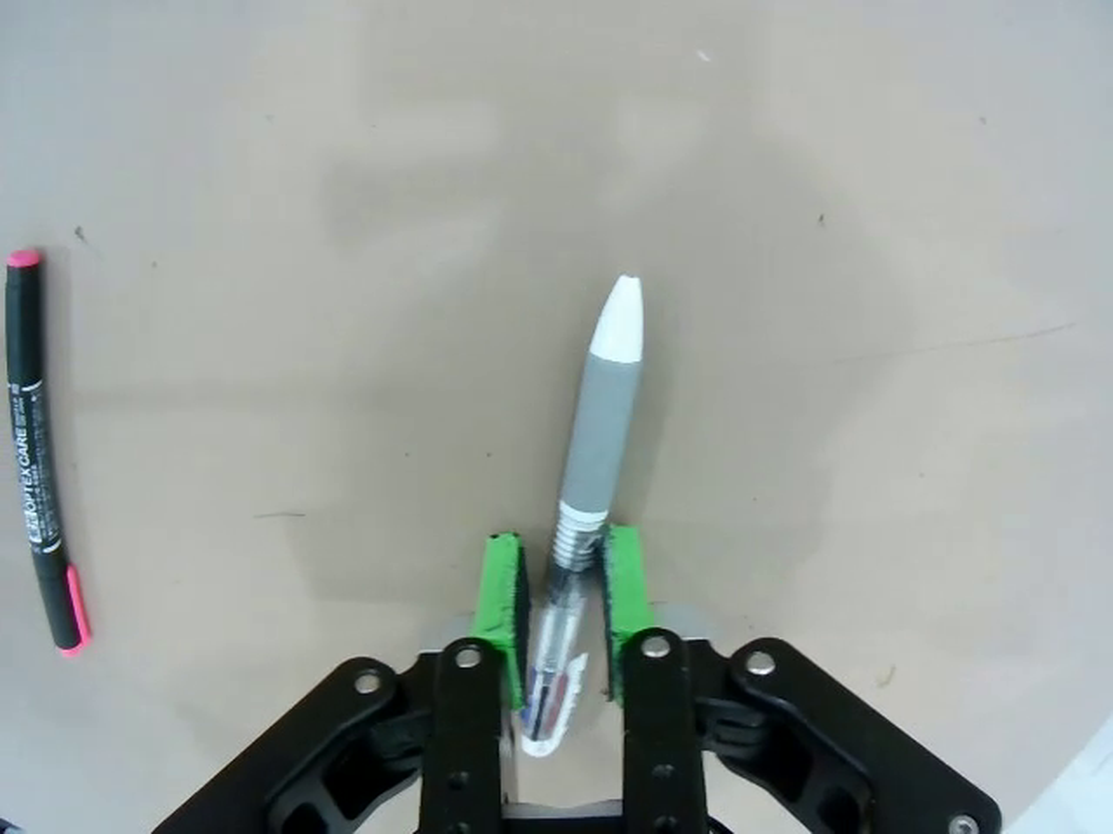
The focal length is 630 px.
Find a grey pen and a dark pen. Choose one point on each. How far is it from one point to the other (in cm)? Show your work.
Grey pen: at (613, 369), depth ~ 12.5 cm
Dark pen: at (56, 574), depth ~ 14.3 cm
Offset in the image plane ~ 17.0 cm
Depth offset = 14.3 - 12.5 = 1.8 cm
Distance = sqrt(offset in the image plane**2 + depth offset**2) = sqrt(17.0**2 + 1.8**2) = 17.1 cm
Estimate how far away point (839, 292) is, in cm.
12.6
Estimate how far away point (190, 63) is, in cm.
9.8
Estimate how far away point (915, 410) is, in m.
0.139
